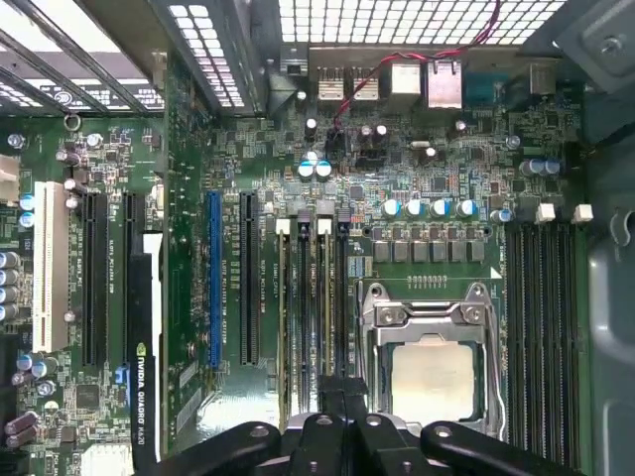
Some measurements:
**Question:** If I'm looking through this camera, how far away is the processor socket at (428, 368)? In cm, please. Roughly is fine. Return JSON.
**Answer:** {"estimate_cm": 21}

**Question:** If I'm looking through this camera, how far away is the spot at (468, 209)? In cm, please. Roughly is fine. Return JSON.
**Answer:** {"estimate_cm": 21}

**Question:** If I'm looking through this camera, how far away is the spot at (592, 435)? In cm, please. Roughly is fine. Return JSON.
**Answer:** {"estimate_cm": 21}

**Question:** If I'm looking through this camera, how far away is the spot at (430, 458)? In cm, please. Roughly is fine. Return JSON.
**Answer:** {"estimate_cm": 10}

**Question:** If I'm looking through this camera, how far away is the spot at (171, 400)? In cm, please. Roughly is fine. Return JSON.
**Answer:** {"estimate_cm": 14}

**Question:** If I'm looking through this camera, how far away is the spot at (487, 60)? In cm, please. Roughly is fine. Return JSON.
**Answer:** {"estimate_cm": 19}

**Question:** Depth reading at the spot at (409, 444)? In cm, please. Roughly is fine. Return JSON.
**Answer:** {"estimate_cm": 10}

